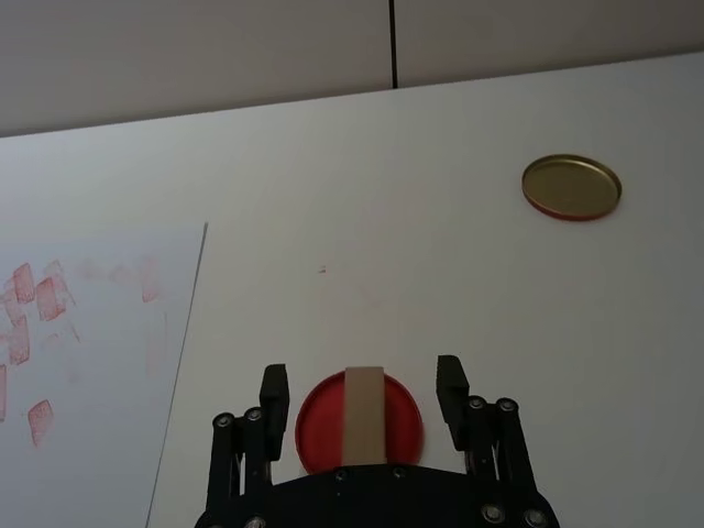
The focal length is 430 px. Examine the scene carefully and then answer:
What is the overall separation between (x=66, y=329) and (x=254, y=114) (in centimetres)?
23.9

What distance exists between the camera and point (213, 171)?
0.36 meters

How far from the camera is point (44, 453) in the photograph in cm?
23.9

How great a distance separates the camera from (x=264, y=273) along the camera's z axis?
0.30 meters

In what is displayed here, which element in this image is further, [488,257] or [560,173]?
[560,173]

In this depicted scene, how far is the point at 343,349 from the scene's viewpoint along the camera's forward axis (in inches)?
10.17

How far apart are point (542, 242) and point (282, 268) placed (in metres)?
0.17

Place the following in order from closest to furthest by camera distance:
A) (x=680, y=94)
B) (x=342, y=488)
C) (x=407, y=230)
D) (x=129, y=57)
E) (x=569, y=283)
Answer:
(x=342, y=488), (x=569, y=283), (x=407, y=230), (x=680, y=94), (x=129, y=57)

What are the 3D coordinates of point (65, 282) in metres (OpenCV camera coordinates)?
(-0.206, 0.013, 0.310)

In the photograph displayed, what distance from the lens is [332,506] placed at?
0.340 feet

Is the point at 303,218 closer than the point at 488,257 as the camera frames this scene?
No

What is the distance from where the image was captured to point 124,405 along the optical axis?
25.2 centimetres

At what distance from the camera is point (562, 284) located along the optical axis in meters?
0.27

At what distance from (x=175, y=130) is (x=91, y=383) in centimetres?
24.5

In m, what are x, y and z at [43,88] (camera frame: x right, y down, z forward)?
(-0.289, -0.166, 0.403)

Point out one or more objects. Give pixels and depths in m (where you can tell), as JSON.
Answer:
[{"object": "shallow round brass-coloured lid", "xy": [571, 187], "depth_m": 0.303}, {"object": "stamp", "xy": [365, 416]}]

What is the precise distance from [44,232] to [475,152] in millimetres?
348

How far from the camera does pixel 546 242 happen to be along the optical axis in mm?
284
